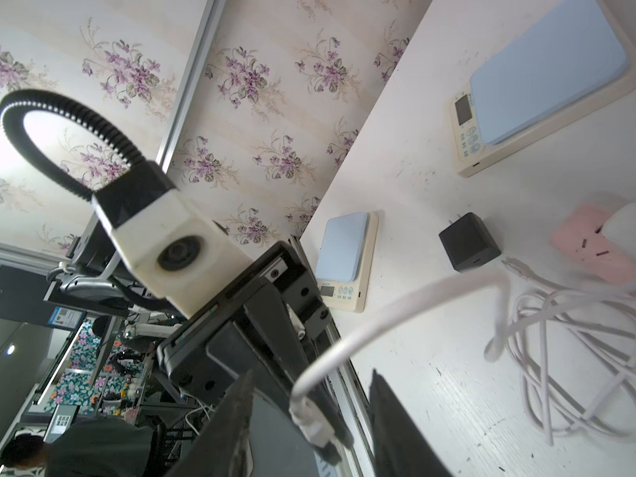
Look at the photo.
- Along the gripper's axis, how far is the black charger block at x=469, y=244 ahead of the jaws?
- about 21.2 cm
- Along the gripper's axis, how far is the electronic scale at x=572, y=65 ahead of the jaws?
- about 25.4 cm
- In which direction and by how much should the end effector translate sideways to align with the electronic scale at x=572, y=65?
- 26.7 cm right
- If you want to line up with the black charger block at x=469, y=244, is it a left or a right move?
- right
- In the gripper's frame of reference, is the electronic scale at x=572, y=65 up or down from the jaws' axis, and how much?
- 11.2 cm up
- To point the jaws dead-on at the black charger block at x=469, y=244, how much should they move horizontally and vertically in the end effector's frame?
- 18.6 cm right, 5.7 cm down
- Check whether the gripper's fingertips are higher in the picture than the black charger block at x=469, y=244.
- no
